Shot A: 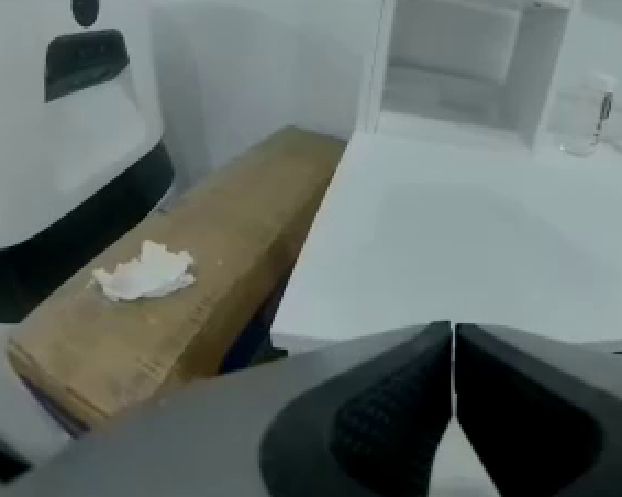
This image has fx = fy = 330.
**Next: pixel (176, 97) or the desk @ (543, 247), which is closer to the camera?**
desk @ (543, 247)

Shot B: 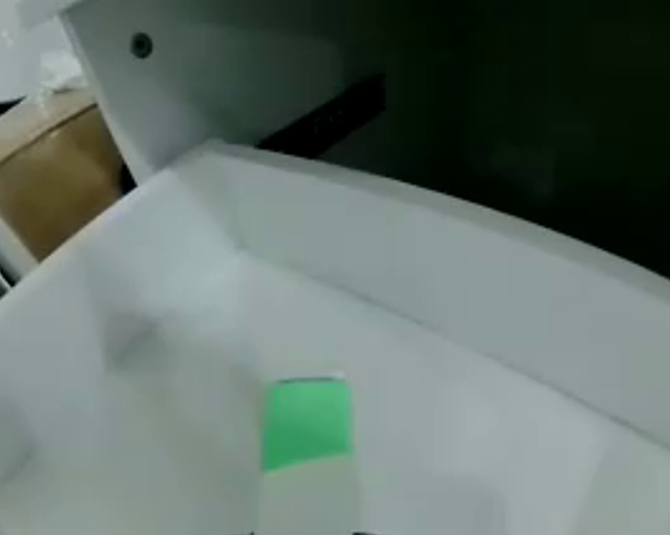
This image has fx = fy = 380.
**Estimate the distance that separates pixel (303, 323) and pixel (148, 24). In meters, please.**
0.207

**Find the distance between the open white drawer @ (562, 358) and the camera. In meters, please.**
0.179

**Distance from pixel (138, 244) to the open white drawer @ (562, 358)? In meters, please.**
0.247

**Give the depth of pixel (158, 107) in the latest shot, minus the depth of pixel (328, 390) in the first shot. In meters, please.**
0.148

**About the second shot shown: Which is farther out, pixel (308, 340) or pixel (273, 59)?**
pixel (273, 59)

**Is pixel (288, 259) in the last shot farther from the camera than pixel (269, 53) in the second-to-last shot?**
no

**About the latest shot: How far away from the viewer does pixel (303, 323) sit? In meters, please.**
0.230

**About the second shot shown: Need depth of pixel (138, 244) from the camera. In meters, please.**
0.219

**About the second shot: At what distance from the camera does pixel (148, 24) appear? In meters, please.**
0.207

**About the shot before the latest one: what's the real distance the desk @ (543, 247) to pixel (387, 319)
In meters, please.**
0.173

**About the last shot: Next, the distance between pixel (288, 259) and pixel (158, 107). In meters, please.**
0.129

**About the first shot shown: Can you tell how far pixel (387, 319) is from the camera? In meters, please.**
0.215

